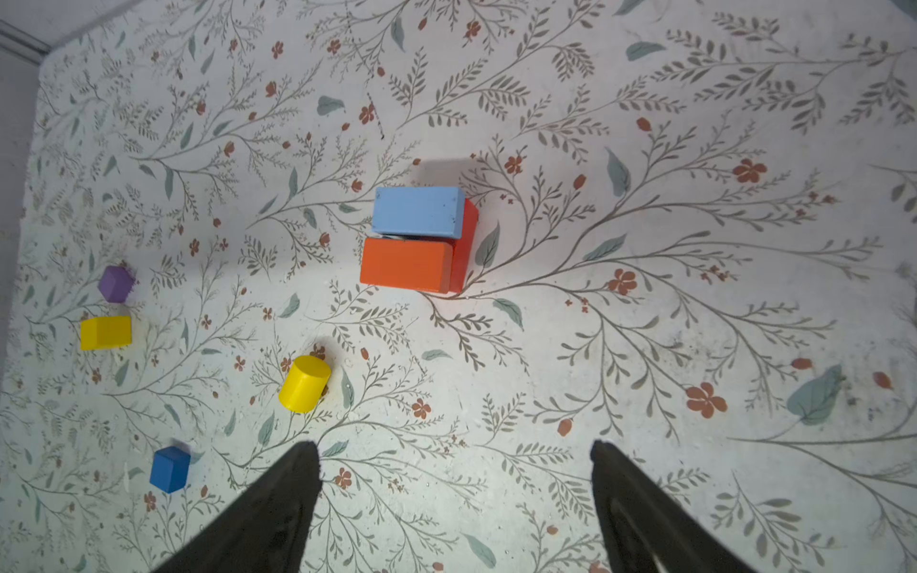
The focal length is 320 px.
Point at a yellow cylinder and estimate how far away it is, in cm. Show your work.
Position in the image: (310, 373)
Edge pixels: (287, 376), (321, 392)
Apparent span = sqrt((321 - 287)^2 + (392 - 376)^2) = 38 px
True span: about 2.9 cm
Depth = focal length * true span / apparent span = 320 * 2.9 / 38 = 24.4 cm
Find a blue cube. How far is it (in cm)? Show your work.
Position in the image: (170, 460)
Edge pixels: (152, 465), (187, 473)
Apparent span = sqrt((187 - 152)^2 + (473 - 465)^2) = 36 px
True span: about 3.4 cm
Depth = focal length * true span / apparent span = 320 * 3.4 / 36 = 30.2 cm
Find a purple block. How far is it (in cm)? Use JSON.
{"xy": [116, 283], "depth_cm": 36.2}
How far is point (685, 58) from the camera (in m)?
0.203
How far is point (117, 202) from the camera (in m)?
0.402
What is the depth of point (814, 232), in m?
0.174
